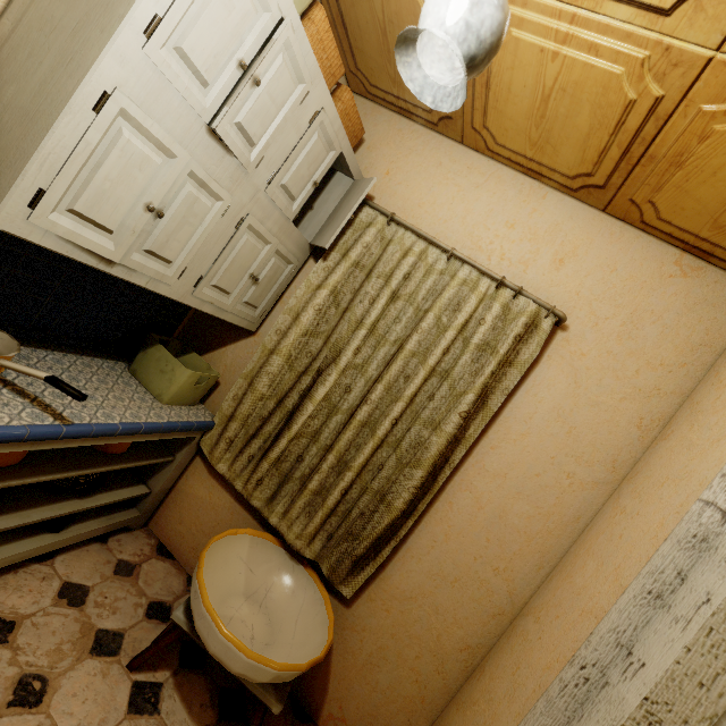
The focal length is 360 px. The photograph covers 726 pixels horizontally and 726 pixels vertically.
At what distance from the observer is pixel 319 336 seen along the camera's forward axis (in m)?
2.07

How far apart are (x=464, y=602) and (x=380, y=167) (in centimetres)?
239

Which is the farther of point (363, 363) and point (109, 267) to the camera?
point (363, 363)

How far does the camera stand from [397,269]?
1938mm

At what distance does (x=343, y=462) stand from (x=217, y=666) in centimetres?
114

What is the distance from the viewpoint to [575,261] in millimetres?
1820

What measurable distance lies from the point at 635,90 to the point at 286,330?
5.75 feet

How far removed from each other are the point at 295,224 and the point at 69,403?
143cm

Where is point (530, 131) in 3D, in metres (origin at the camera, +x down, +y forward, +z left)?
(-1.07, 1.67, -0.77)

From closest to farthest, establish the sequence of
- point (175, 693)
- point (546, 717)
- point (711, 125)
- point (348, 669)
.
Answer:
point (546, 717)
point (711, 125)
point (175, 693)
point (348, 669)

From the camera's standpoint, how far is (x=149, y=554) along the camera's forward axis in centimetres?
207

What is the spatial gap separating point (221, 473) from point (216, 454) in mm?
113

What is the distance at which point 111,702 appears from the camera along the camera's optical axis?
4.58 ft

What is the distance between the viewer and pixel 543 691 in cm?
120

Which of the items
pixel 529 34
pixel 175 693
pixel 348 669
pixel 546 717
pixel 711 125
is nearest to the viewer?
pixel 546 717

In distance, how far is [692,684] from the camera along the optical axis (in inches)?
33.5

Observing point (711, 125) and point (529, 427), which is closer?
point (711, 125)

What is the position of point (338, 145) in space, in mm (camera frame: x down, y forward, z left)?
(-1075, 1796, 121)

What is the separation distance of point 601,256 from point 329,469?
1.73 meters

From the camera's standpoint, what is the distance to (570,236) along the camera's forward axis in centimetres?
184

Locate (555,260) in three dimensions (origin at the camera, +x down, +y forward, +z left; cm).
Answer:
(-52, 185, -98)

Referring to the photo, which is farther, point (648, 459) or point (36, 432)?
point (648, 459)

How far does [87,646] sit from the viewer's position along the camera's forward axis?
4.94 feet
